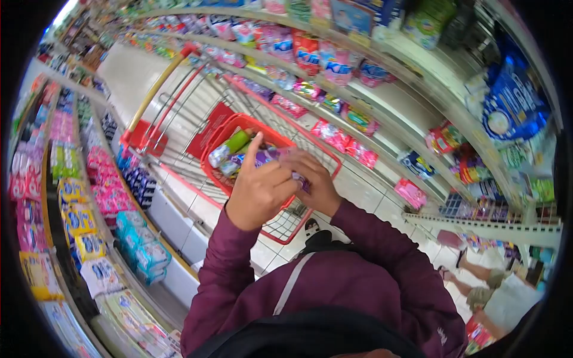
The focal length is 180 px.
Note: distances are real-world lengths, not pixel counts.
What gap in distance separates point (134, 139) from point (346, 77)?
143.8cm

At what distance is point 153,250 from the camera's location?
0.725 metres

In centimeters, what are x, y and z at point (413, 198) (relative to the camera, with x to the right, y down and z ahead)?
(82.8, 15.0, 100.5)

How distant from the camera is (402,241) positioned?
0.958ft

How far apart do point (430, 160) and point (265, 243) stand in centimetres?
113.6

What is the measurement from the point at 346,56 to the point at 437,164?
542 mm

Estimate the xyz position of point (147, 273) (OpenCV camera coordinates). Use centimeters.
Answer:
(-77.4, 53.5, 66.3)

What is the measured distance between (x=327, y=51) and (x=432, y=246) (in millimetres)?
1719

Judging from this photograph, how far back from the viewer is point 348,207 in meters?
0.338

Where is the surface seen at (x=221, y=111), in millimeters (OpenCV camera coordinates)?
(-279, -267, 688)

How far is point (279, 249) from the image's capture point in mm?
1307

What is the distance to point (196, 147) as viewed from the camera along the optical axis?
68.0cm

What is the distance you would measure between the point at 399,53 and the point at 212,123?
690mm

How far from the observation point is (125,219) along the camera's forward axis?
72.2 centimetres

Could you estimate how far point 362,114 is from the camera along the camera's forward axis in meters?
0.733

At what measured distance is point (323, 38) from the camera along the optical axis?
0.414m

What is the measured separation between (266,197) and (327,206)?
0.446ft

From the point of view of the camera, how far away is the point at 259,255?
1264 millimetres
